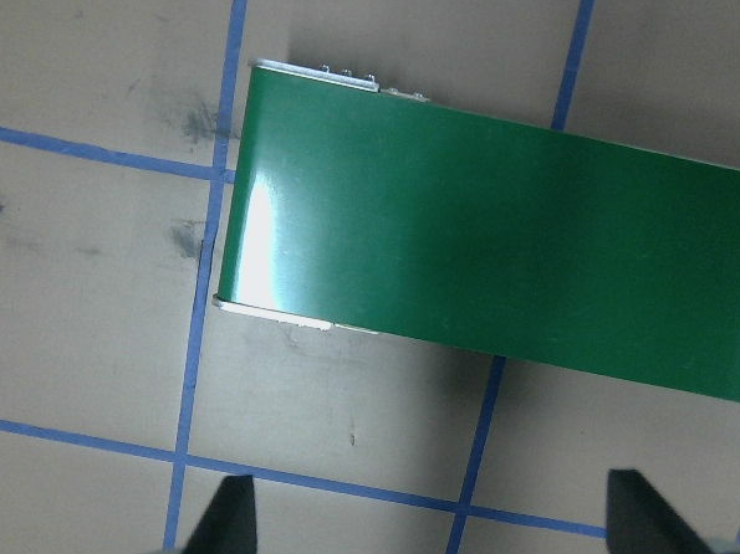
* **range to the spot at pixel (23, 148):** 43.9cm
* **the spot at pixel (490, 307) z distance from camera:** 37.9cm
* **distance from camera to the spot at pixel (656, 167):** 36.0cm
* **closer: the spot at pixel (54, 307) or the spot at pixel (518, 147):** The spot at pixel (518, 147)
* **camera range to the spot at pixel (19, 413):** 48.3cm
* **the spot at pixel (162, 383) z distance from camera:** 47.4cm
